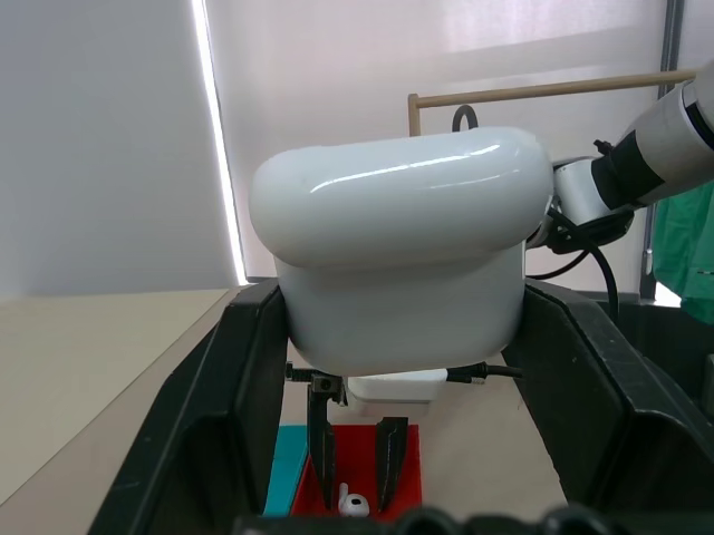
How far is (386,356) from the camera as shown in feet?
0.297

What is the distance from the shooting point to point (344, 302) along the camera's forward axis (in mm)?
87

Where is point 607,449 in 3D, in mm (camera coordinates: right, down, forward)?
(36, 26, 63)

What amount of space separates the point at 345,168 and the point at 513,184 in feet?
0.092

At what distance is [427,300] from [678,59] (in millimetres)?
1052

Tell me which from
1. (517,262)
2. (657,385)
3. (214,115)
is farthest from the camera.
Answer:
(214,115)

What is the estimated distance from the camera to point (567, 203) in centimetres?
33.1

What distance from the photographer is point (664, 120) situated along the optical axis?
28.1 cm

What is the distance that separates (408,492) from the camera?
0.852 feet

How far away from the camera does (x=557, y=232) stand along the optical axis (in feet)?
1.094

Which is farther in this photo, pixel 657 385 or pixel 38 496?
pixel 38 496

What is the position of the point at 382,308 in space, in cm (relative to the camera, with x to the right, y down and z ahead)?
(0.5, 0.8, 8.7)

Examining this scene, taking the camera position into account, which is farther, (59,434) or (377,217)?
(59,434)

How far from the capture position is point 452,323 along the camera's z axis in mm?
88

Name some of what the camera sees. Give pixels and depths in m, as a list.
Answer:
- case [401,255]: 0.076 m

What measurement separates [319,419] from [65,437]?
0.812 feet

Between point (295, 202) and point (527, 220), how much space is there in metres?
0.039

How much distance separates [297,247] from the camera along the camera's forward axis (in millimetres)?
76
